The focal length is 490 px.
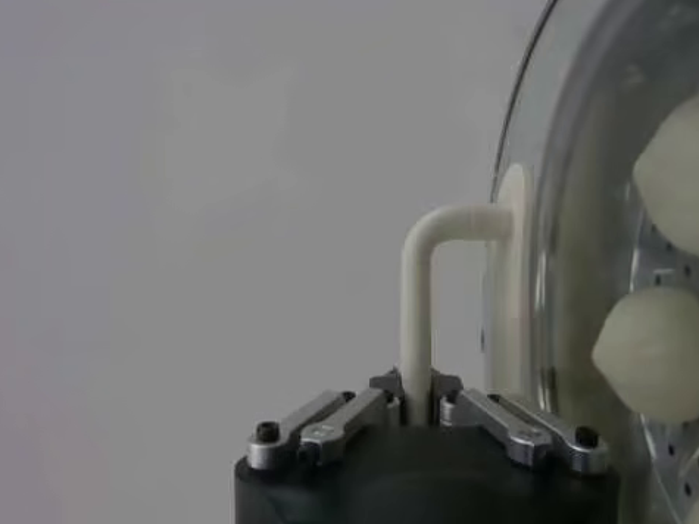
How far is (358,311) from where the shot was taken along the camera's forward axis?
1.731ft

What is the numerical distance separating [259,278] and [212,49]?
270mm

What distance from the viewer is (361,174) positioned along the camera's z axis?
1.783ft

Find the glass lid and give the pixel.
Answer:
(568, 211)

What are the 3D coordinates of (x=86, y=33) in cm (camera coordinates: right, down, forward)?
(-29.9, -26.1, 57.8)

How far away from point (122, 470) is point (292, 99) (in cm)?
43.6

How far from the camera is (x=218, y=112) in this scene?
561mm

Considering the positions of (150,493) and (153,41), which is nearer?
(150,493)

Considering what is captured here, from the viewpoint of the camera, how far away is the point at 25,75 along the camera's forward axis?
57.6cm

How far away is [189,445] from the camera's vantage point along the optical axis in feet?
1.712

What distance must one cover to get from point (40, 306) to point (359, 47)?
45.3 centimetres

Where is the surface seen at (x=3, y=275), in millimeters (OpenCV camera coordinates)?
(-370, 15, 554)

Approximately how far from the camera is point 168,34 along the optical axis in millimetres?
572

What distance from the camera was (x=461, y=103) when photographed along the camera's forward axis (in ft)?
1.787

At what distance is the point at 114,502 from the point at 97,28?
51.9 cm

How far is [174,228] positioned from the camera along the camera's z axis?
1.813 feet
